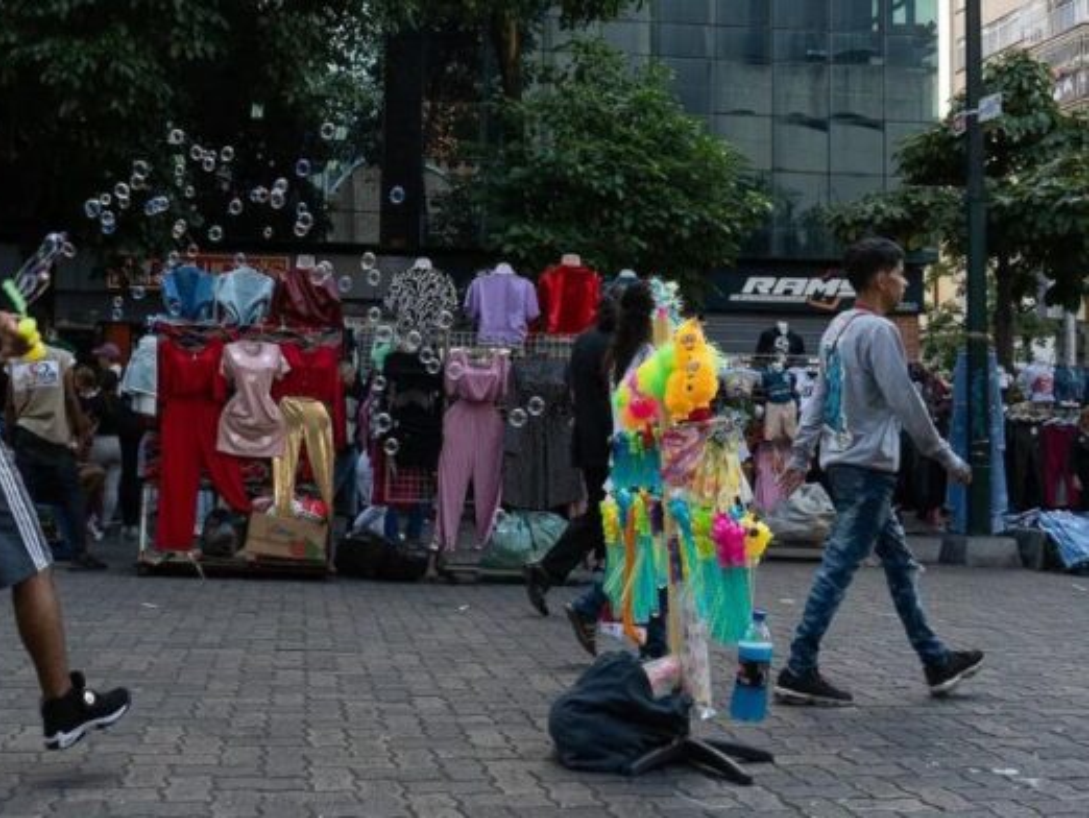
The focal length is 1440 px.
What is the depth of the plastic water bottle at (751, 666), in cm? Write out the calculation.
Edge pixels: (758, 609), (747, 722)
True size ≈ 38.0 cm
Size in pixels = √((758 - 747)² + (722 - 609)²) = 114 px
Depth = focal length · true size / size in pixels = 1440 · 38.0 / 114 = 480.0 cm
